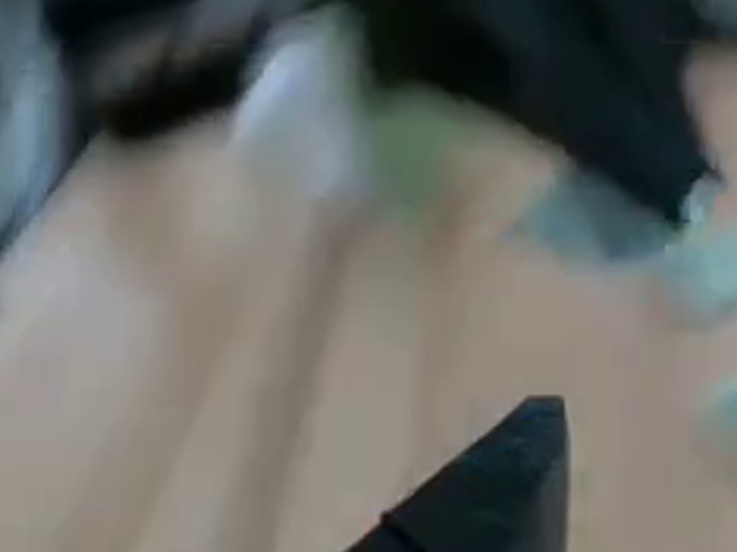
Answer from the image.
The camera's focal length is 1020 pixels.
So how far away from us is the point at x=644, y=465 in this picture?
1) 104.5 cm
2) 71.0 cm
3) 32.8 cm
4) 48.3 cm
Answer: 3
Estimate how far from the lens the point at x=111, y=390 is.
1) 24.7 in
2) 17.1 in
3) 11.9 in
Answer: 2
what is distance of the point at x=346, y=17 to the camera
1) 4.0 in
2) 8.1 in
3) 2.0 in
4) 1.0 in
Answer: 2
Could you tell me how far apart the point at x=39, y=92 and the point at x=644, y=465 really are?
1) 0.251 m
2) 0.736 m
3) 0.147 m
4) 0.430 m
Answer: 4
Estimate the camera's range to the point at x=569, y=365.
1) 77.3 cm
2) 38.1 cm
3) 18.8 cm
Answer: 2
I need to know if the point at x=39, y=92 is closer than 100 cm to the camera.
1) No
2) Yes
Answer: 2
